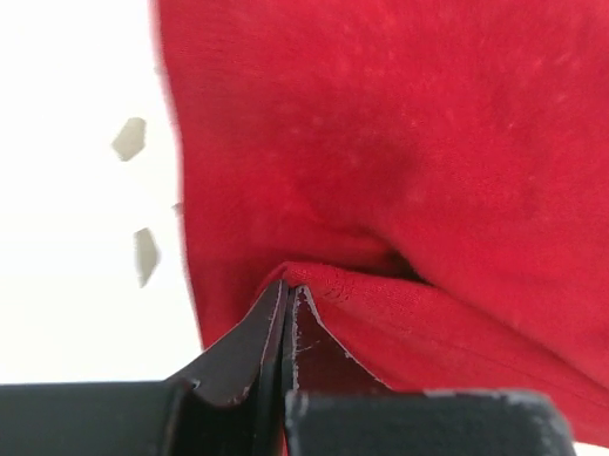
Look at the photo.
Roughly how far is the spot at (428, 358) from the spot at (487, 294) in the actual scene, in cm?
They're about 3.7 cm apart.

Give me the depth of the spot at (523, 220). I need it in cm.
18.9 cm or so.

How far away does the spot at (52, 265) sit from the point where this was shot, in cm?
The camera is 17.0 cm from the spot at (52, 265).

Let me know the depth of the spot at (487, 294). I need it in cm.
I'd estimate 19.0 cm.

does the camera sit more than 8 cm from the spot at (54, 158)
Yes.

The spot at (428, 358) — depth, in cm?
19.5 cm or so.

